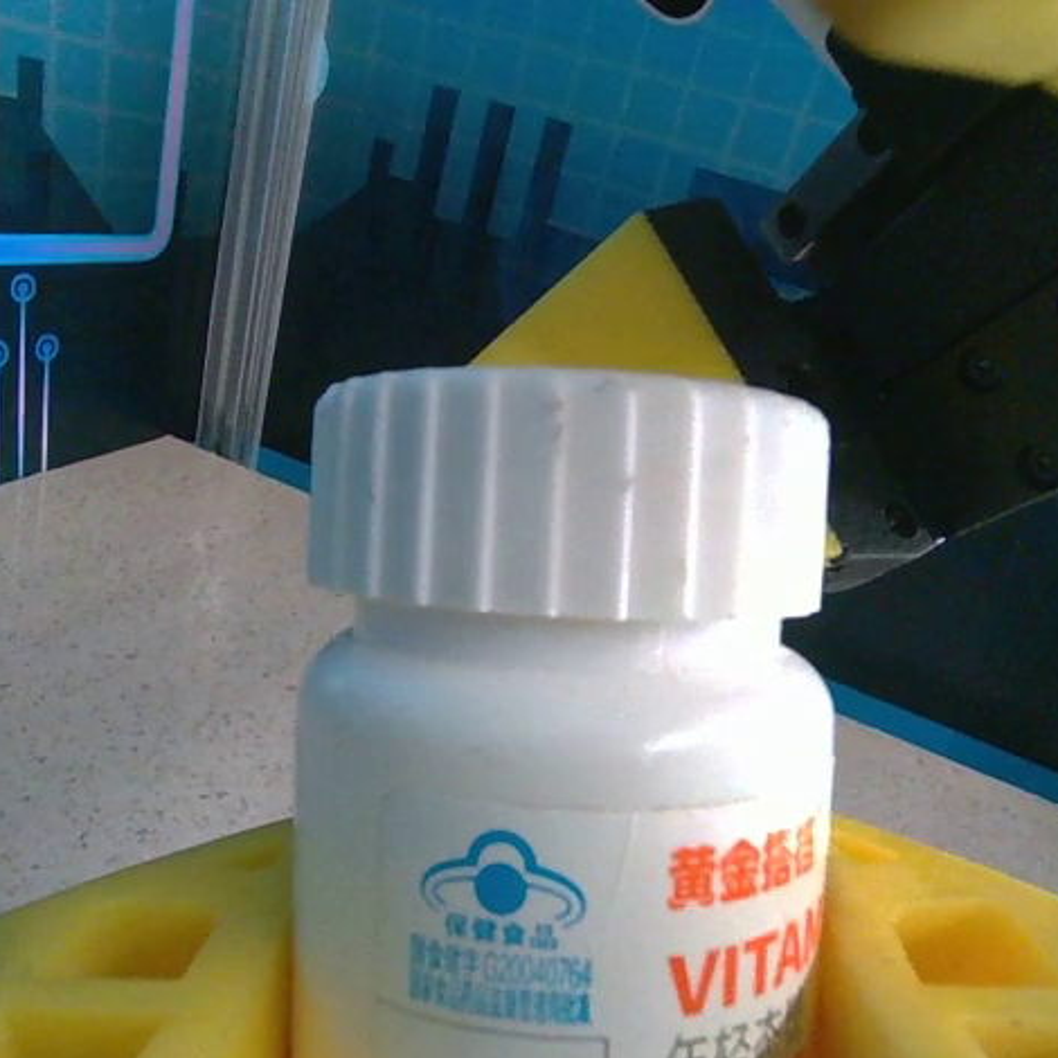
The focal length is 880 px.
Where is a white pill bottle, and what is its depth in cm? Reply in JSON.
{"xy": [568, 788], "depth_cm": 5.2}
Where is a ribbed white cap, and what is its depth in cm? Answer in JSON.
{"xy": [568, 507], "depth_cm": 5.2}
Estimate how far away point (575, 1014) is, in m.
0.052
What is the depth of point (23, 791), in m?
0.346
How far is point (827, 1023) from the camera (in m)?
0.069
